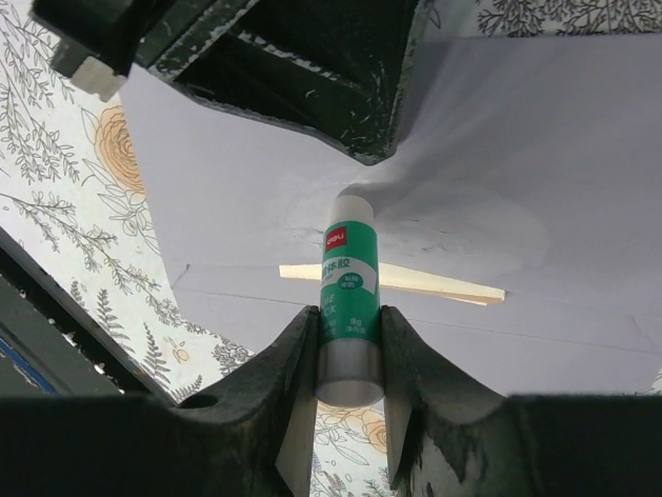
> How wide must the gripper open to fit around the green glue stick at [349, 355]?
1.8 cm
